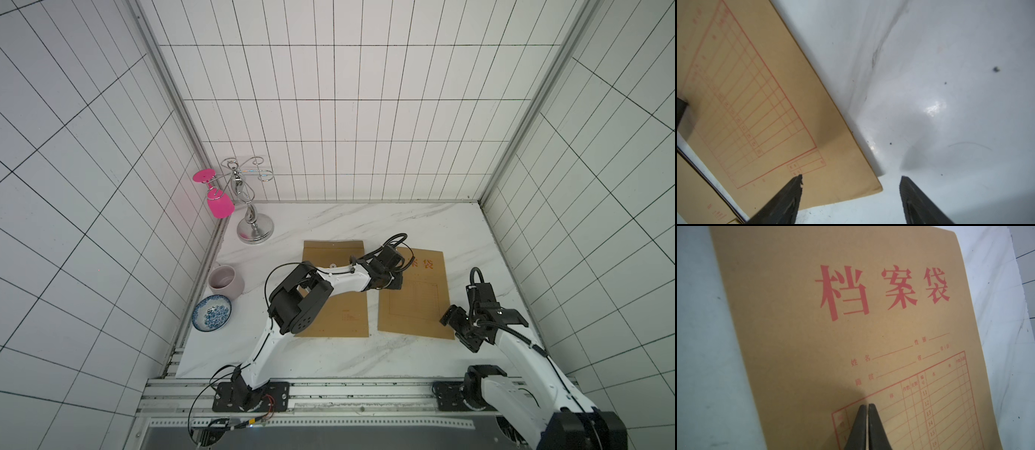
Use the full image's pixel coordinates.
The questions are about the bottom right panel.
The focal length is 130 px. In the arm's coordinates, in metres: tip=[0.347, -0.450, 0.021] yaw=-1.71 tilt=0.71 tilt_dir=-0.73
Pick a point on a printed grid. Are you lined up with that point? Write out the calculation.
Printed grid: pixel (916, 406)
Going straight down, the gripper lands at: (862, 409)
Gap right in the picture ~ 0.055 m
Gap up in the picture ~ -0.005 m, after correcting for the viewing angle (in raw pixels, the point is above the landing spot)
Picture right, in the arm's axes = (cos(yaw), sin(yaw)) = (cos(-1.71), sin(-1.71)) = (-0.139, -0.990)
Picture up, in the arm's axes = (-sin(yaw), cos(yaw)) = (0.990, -0.139)
Move = gap right * picture right + gap up * picture up = 0.055 * (-0.139, -0.990) + (-0.005) * (0.990, -0.139) = (-0.013, -0.054) m
New position = tip + move = (0.347, -0.450) + (-0.013, -0.054) = (0.334, -0.504) m
Distance to move = sqrt((-0.013)**2 + (-0.054)**2) = 0.056 m
Lined up (within 0.02 m)? 0.056 >= 0.02, so no
